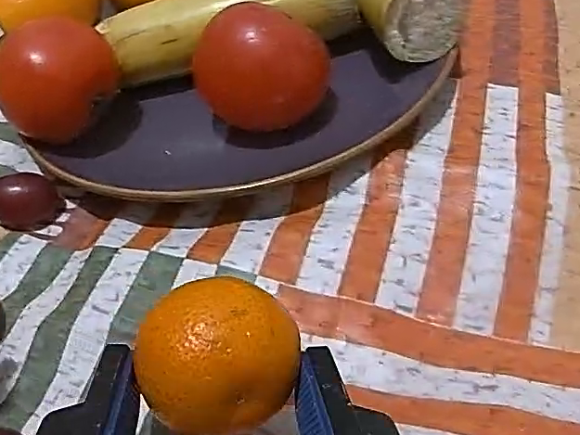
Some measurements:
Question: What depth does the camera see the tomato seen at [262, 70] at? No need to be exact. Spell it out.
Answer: Eighteen centimetres.

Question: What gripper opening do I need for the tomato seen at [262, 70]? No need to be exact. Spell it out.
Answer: Five centimetres.

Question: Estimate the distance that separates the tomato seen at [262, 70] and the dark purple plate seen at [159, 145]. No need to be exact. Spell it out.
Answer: Six centimetres.

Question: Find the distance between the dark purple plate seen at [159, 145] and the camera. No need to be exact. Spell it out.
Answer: Twenty-two centimetres.

